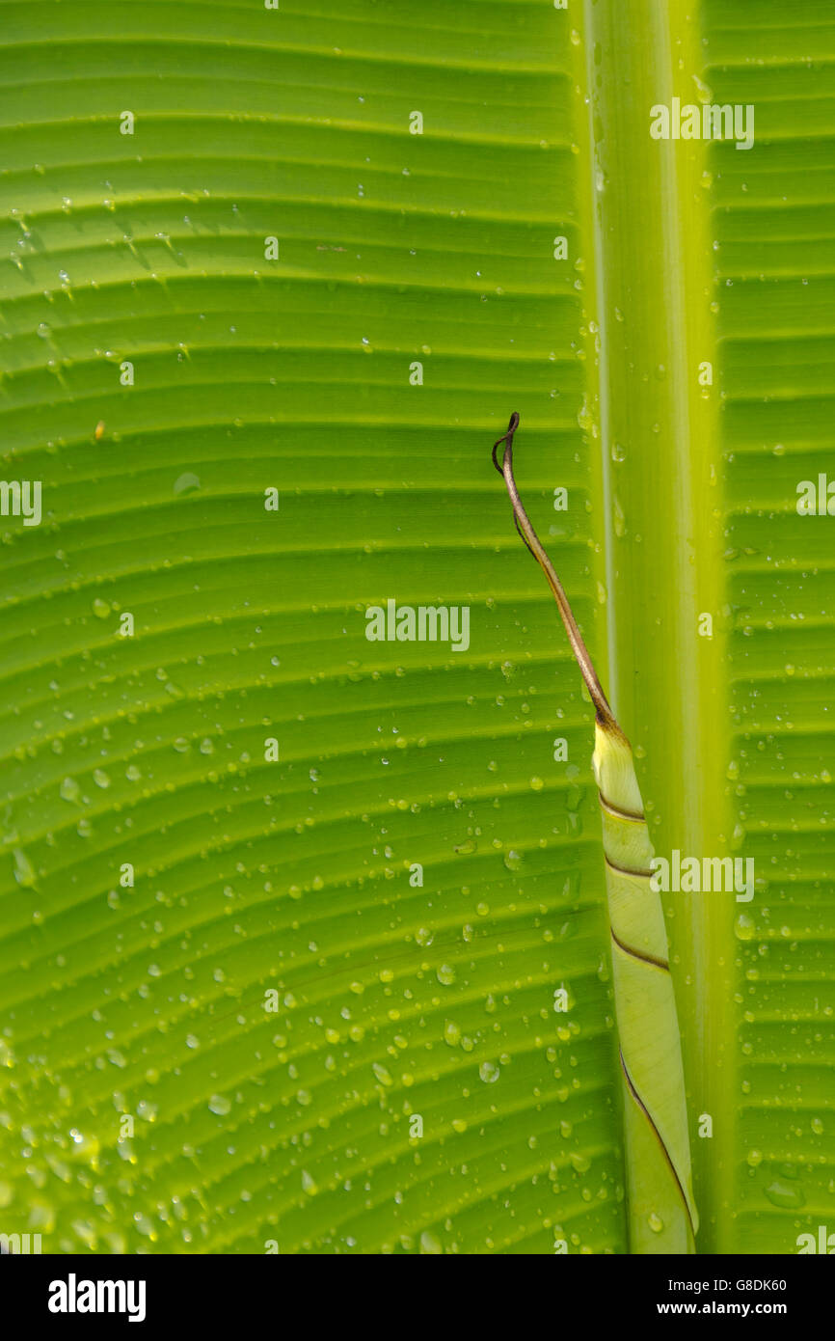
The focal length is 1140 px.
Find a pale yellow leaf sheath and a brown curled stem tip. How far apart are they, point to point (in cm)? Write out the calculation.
Pale yellow leaf sheath: at (634, 965), depth ≈ 23.3 cm
Brown curled stem tip: at (552, 577), depth ≈ 22.0 cm
Difference in the image plane ≈ 8.0 cm
Depth difference = 23.3 - 22.0 = 1.3 cm
Distance = sqrt(difference in the image plane^2 + depth difference^2) = sqrt(8.0^2 + 1.3^2) = 8.1 cm
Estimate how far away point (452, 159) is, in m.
0.266
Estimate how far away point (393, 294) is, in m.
0.265
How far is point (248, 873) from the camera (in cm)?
26.3
